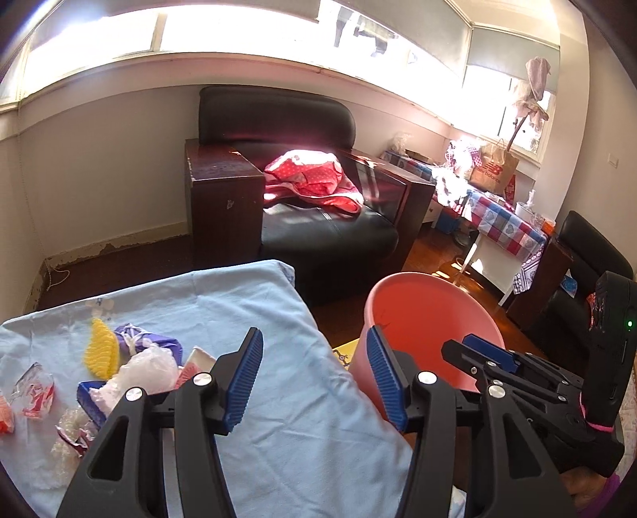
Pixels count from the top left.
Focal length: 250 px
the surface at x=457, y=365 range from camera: 153 mm.
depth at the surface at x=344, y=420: 207 mm.
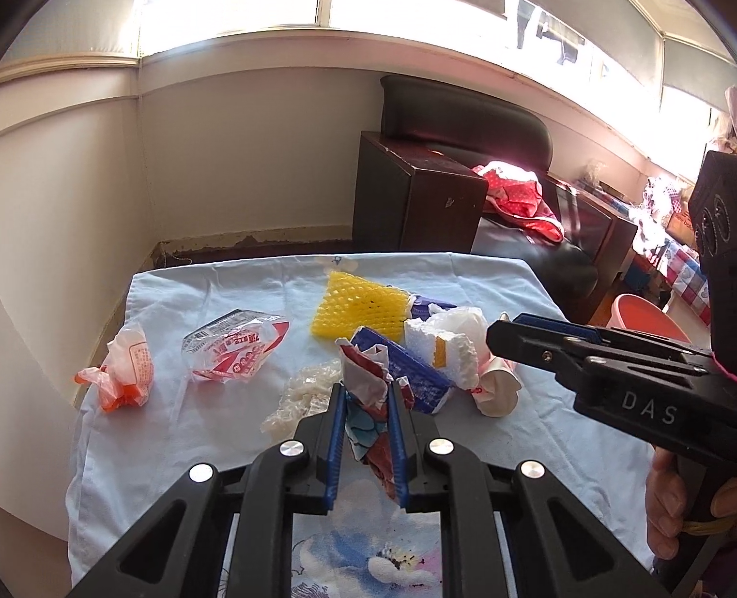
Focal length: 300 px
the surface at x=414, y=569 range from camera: 117 mm.
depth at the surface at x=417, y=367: 182 mm.
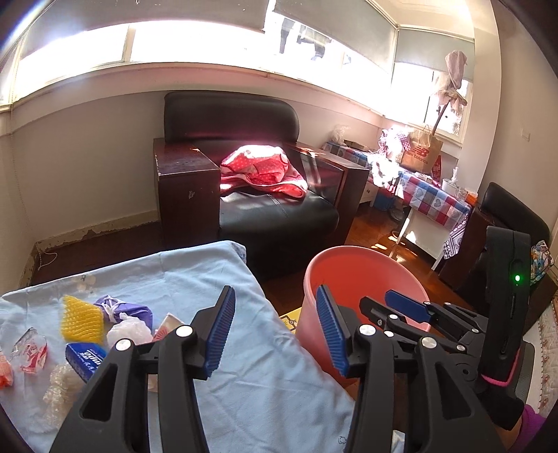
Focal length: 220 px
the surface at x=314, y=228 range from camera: 882 mm.
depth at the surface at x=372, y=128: 1918 mm.
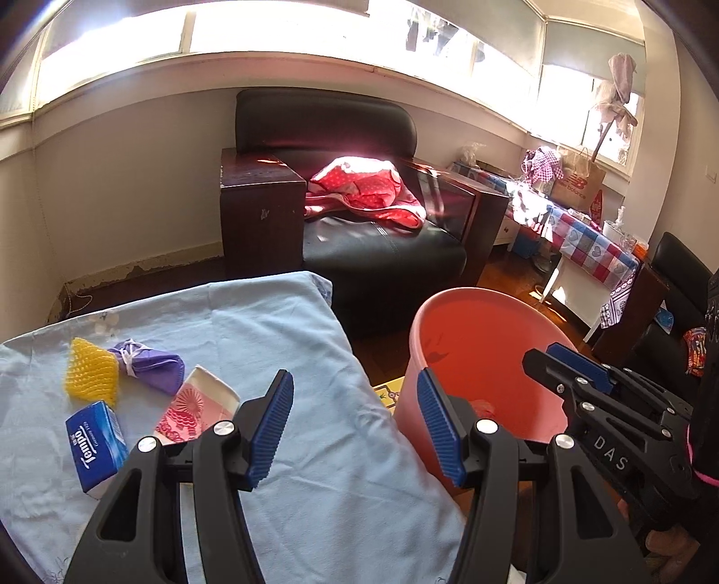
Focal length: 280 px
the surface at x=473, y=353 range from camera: 371 mm.
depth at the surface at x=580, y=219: 1054 mm.
